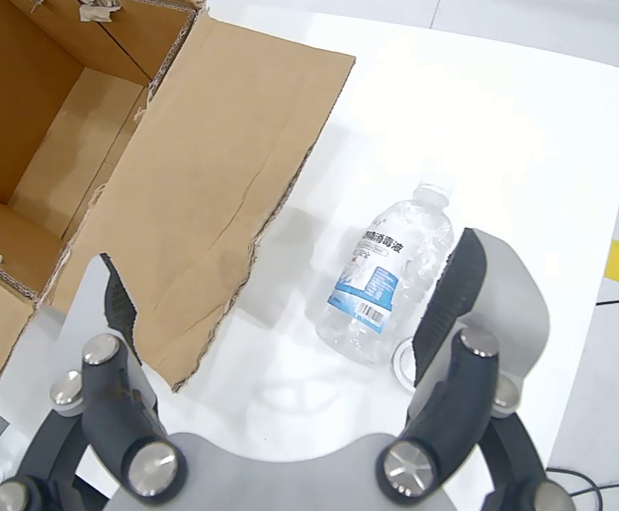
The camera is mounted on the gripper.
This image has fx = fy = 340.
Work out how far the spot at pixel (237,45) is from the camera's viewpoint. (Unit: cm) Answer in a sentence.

From the viewpoint of this photo, the spot at pixel (237,45) is 22.1 cm away.

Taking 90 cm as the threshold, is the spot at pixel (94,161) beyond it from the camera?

Nope

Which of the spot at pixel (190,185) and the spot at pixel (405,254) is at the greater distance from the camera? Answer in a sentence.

From the camera's viewpoint, the farther of the spot at pixel (190,185) and the spot at pixel (405,254) is the spot at pixel (405,254).

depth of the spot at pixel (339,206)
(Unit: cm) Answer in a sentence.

In this image, the depth of the spot at pixel (339,206) is roughly 35.4 cm.

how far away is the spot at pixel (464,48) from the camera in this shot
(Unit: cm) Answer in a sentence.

From where the picture was taken, the spot at pixel (464,48) is about 35.3 cm away.

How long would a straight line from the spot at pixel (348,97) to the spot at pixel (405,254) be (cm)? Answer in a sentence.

The direct distance between the spot at pixel (348,97) and the spot at pixel (405,254) works out to 19.6 cm.

